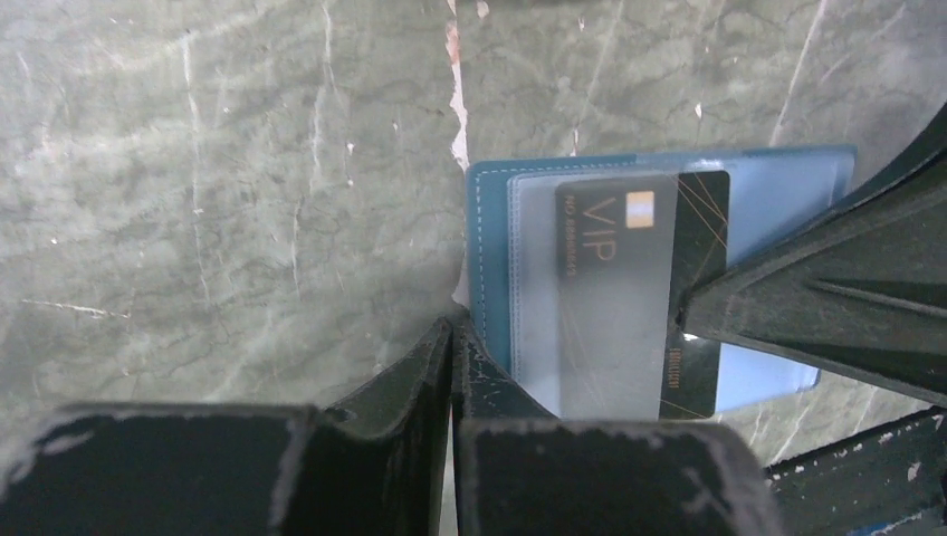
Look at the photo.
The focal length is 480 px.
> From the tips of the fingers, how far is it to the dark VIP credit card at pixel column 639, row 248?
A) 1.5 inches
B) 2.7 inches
B
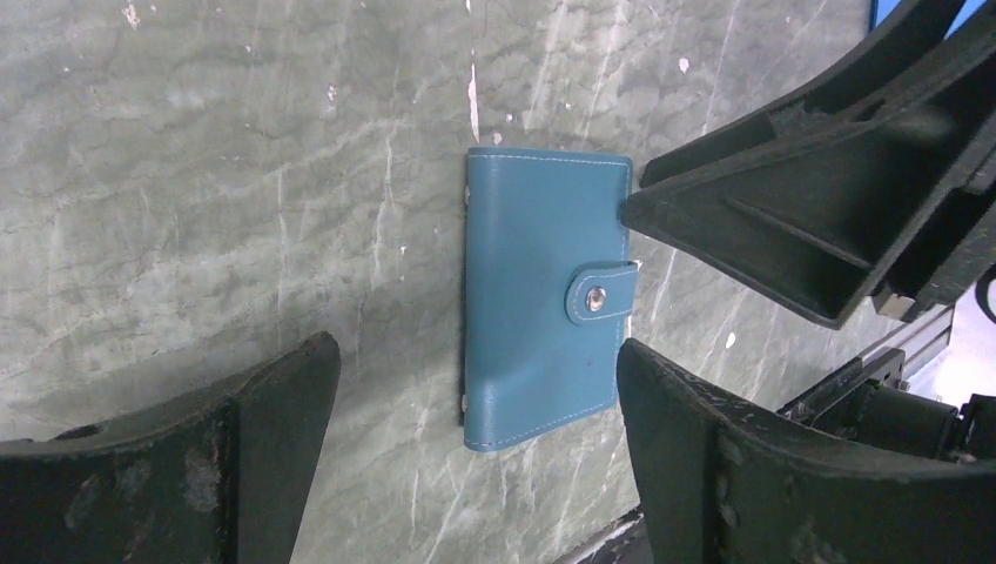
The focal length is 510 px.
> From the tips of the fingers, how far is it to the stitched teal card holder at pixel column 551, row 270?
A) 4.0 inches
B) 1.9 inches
B
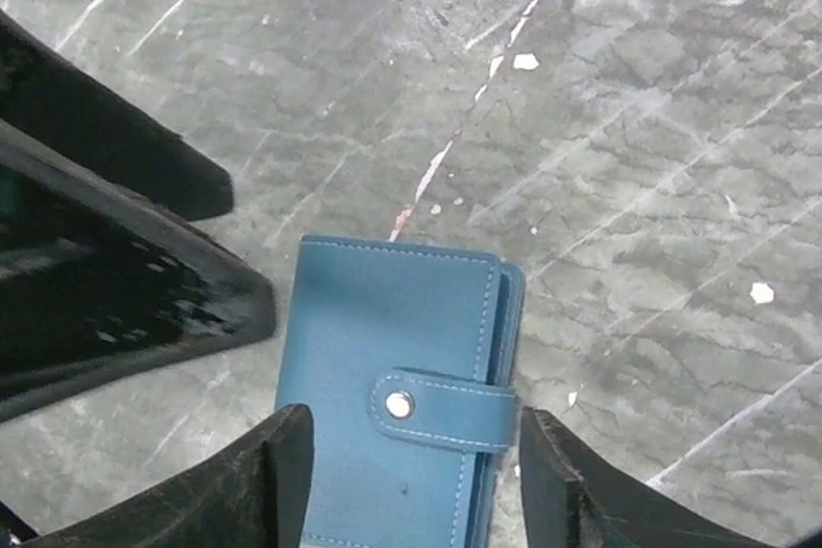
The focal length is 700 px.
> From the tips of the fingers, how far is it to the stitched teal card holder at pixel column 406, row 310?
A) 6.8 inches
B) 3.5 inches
B
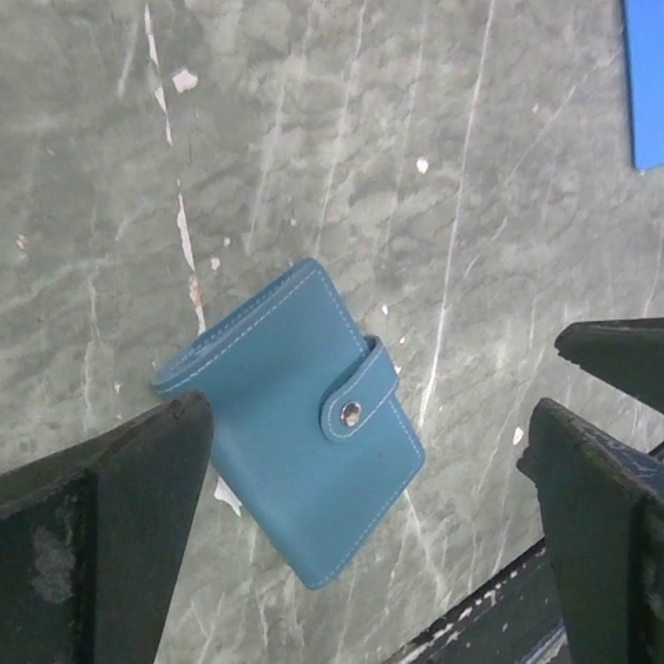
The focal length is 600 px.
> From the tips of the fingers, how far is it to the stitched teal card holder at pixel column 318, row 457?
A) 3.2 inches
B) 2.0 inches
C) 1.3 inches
A
